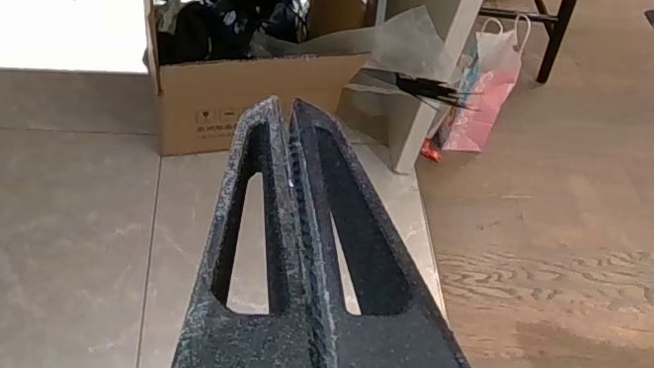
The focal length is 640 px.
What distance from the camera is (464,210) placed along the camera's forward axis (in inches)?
58.83

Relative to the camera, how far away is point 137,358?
117.3 centimetres

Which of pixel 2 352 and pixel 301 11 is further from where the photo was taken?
pixel 301 11

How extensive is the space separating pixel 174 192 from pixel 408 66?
57.0cm

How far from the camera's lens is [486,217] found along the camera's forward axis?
1.492 m

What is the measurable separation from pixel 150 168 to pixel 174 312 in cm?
35.7

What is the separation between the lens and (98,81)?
5.014 ft

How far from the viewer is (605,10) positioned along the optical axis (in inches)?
78.54

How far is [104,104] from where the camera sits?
149.1 cm

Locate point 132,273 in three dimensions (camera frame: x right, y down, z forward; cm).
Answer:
(-39.5, 18.0, 126.5)

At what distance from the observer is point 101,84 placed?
152.6cm

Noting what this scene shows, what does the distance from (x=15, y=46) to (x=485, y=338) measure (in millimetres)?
1314

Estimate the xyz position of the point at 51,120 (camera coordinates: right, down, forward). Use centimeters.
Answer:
(-65.6, -15.1, 143.8)

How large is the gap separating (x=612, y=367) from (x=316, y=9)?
0.969 meters

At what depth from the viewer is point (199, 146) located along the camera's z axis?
1.438 metres

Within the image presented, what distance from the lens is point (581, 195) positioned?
157.0cm

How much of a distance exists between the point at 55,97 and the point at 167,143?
0.335m

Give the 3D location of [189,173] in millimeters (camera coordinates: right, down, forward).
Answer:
(-316, -25, 1423)

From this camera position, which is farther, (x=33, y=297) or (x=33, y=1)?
(x=33, y=1)

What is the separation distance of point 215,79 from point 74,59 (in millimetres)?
564
